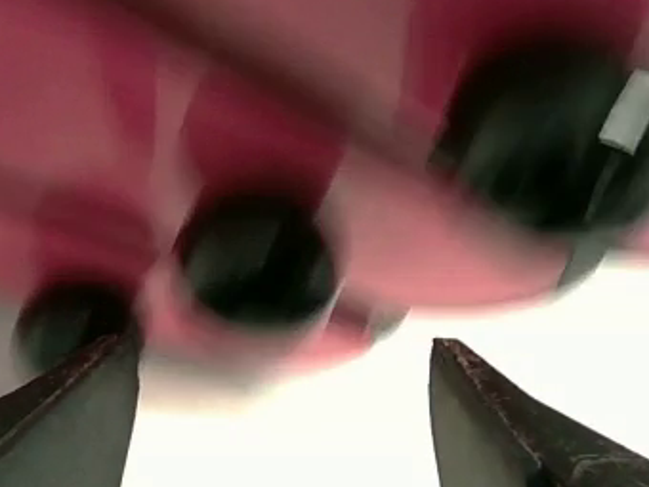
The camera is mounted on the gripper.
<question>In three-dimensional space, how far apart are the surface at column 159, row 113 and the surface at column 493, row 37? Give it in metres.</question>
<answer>Approx. 0.05 m.</answer>
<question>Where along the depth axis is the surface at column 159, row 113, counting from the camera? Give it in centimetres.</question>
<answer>Approx. 12 cm.</answer>
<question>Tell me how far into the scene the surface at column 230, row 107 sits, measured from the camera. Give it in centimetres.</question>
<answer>Approx. 12 cm.</answer>
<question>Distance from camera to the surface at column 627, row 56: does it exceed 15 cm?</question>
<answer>No.</answer>
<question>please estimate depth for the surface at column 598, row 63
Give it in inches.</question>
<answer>Approx. 4 in.</answer>
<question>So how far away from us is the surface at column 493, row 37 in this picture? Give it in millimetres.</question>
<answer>Approx. 100 mm.</answer>
